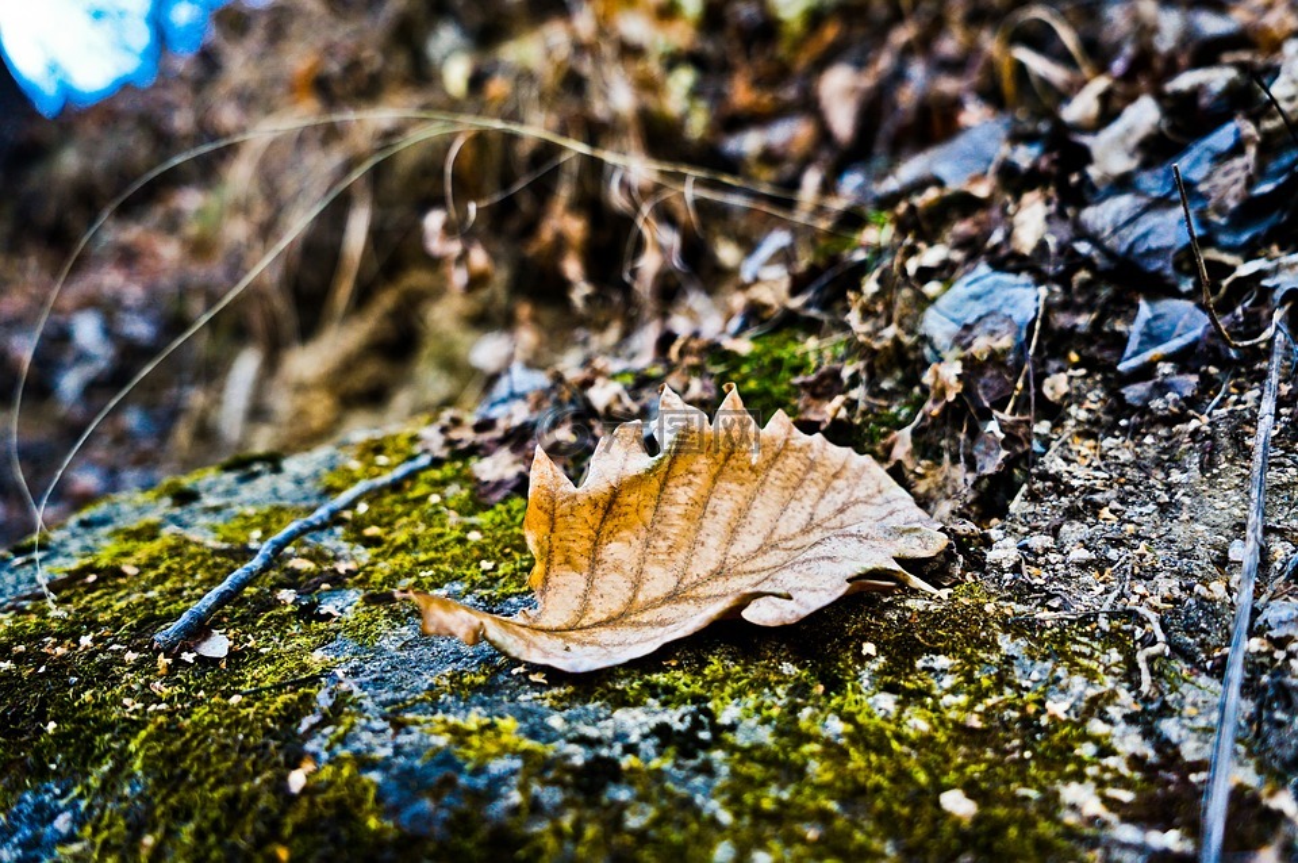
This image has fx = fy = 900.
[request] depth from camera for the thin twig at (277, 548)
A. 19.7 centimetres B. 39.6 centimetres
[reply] A. 19.7 centimetres
